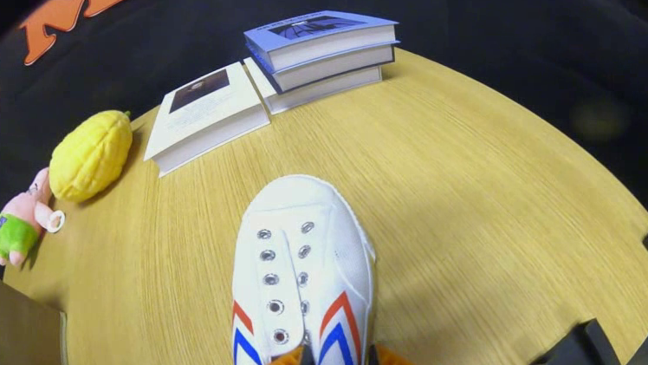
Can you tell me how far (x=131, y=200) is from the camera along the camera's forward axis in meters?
0.31

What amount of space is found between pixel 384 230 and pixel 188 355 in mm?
185

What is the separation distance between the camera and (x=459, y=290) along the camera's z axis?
0.15 m

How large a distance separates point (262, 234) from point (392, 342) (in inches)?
4.26

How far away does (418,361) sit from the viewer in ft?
0.41

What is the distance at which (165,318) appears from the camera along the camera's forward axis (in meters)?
0.18

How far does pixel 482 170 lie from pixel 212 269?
0.25m

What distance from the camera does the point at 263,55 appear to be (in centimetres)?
30.8

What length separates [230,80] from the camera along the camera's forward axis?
42.1 centimetres

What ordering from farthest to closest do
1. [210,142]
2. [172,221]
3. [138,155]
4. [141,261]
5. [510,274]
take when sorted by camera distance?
1. [138,155]
2. [210,142]
3. [172,221]
4. [141,261]
5. [510,274]

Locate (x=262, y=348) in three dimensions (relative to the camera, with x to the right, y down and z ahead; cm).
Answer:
(-3.2, 9.2, 11.5)

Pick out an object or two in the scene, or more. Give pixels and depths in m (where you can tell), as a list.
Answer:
- small pink plush toy (25, 218)
- wooden table (472, 197): 0.204 m
- yellow plush fruit (90, 155)
- white shoe (302, 275): 0.142 m
- brown cardboard panel (17, 353)

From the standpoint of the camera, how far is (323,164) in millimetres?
269

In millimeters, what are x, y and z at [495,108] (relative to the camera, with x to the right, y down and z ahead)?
(200, -112, 287)

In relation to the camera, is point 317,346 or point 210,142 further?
point 210,142

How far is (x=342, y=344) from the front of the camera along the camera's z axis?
0.11 meters

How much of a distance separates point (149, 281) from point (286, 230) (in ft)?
0.54

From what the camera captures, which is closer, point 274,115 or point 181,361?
point 181,361
